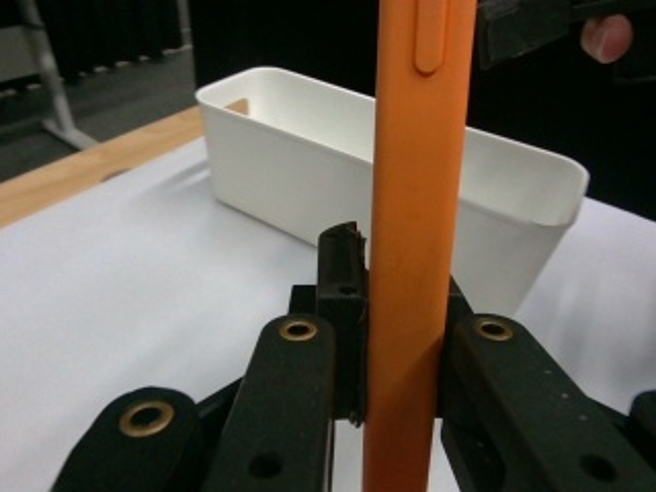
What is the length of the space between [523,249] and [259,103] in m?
0.263

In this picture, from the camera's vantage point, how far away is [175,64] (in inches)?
95.30

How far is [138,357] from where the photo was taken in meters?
0.266

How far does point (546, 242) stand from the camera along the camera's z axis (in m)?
0.253

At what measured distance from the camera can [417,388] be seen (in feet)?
0.264

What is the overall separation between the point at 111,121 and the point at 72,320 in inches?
72.11

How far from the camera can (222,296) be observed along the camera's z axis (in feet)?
1.017

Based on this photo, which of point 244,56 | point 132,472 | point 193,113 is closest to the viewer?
point 132,472

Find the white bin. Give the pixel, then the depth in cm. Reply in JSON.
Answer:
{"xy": [304, 162], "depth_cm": 30.8}

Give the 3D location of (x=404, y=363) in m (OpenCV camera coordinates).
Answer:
(0.014, 0.021, 0.080)

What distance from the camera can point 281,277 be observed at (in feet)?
1.079

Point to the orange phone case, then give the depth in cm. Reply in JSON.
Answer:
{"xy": [417, 206], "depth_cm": 7.1}

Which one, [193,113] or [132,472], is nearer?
[132,472]

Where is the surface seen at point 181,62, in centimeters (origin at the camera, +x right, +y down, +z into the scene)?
(-80.8, -101.2, 244.8)

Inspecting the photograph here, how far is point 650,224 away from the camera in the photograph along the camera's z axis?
1.400 feet

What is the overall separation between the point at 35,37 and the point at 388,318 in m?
1.818

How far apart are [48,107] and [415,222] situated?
7.434 ft

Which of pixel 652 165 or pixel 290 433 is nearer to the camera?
pixel 290 433

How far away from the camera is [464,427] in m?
0.073
